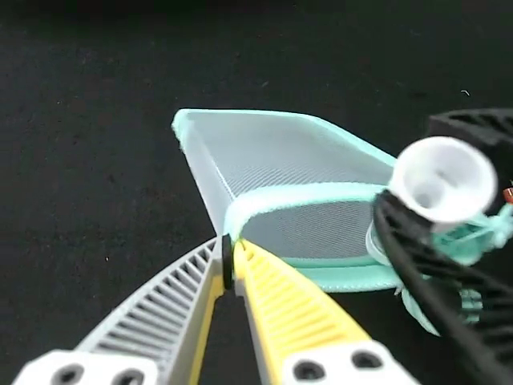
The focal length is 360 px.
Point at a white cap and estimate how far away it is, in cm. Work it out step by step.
Position in the image: (444, 180)
Opposite edges: (416, 212), (473, 147)
Size in the image = √((473 - 416)² + (212 - 147)²) = 86 px
Actual size ≈ 2.1 cm
Depth = focal length × actual size / size in the image = 360 × 2.1 / 86 = 8.8 cm
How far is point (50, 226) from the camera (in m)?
0.296
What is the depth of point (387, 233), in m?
0.092
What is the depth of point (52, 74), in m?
0.365
